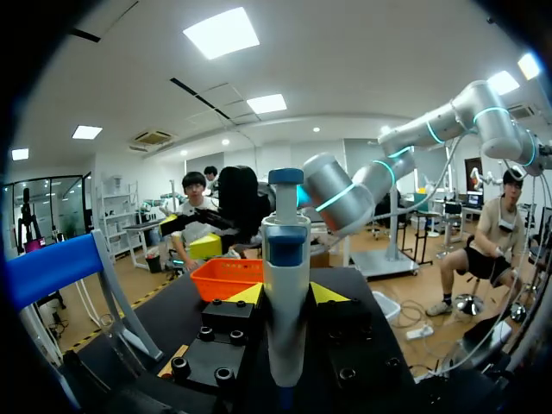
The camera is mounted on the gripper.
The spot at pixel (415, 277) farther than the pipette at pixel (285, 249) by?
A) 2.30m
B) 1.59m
B
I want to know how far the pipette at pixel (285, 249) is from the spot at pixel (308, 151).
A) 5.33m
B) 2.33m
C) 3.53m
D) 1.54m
A
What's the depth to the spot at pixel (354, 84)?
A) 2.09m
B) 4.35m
A
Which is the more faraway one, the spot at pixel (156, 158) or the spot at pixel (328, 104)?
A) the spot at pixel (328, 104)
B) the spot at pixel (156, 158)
B
